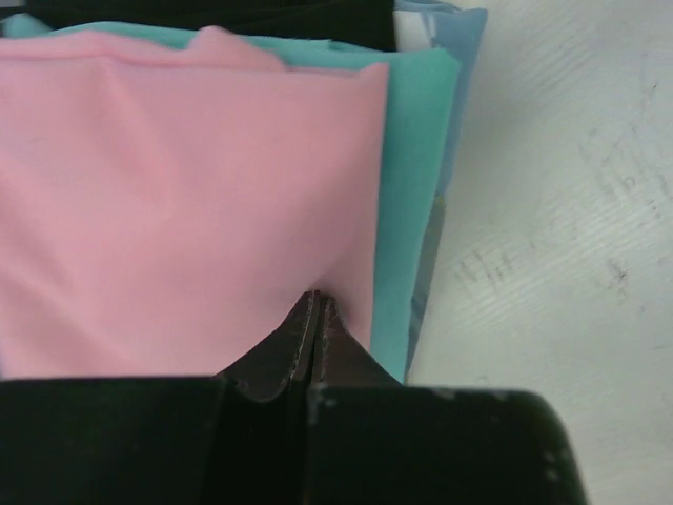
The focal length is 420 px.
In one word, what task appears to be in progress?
Folding
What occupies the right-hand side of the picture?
It is a pale, flat surface with scuffs and dark marks.
What's the straight distance from the teal-green t-shirt at (415, 189) over to the light pink t-shirt at (179, 199) in cm?
Approximately 8.7cm.
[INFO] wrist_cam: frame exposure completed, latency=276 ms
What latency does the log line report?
The log line reports a latency of 276 ms.
Tell me the distance from the viewpoint to the light pink t-shirt at (179, 199). (Unit: cm)
Approximately 15.3cm.
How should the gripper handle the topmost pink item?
It should pinch the soft fabric gently and lift it slowly so that the layers stay neat and the items beneath are not disturbed.
Give the depth of the teal-green t-shirt at (415, 189) relative to the camera. (Unit: cm)
Approximately 14.7cm.
